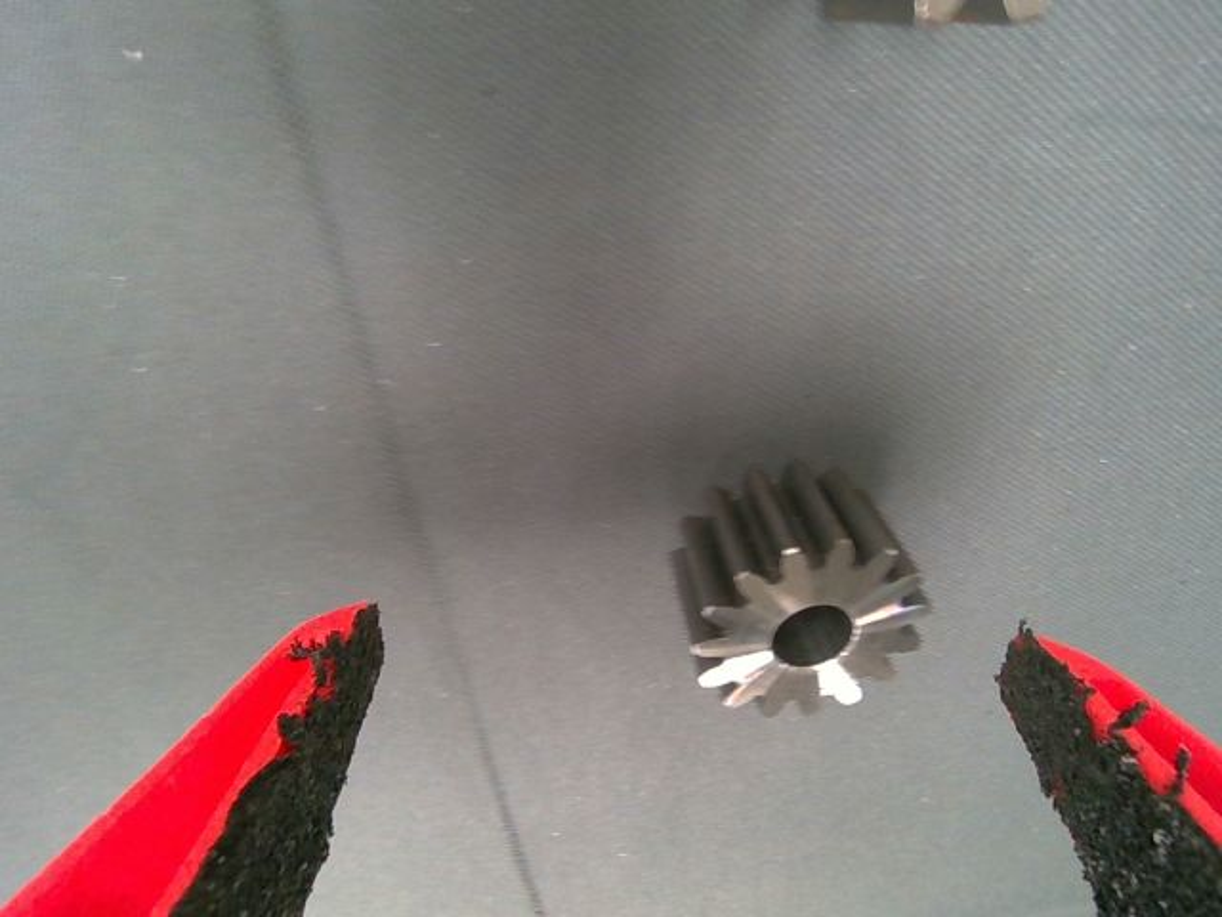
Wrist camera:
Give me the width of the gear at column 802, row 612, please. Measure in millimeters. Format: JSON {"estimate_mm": 37}
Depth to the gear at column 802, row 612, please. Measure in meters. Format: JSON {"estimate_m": 0.137}
